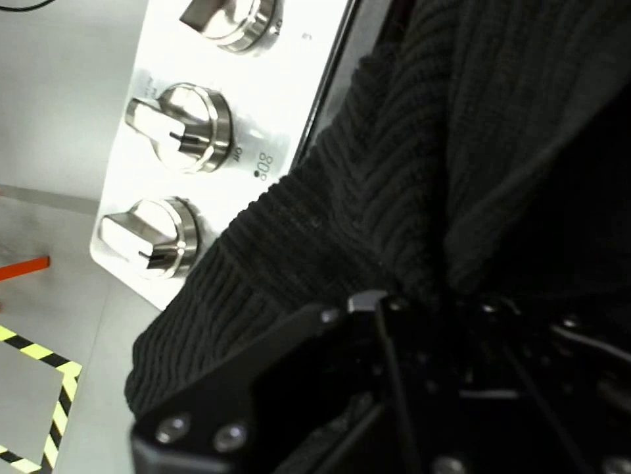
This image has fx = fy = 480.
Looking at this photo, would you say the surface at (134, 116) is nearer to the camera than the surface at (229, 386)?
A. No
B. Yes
A

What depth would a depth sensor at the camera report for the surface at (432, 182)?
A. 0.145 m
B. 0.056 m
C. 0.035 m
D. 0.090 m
A

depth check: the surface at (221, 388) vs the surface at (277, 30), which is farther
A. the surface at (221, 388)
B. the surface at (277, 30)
B

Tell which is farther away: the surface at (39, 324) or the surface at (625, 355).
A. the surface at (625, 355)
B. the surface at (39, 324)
B

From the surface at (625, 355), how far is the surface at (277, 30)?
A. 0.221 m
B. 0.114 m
A

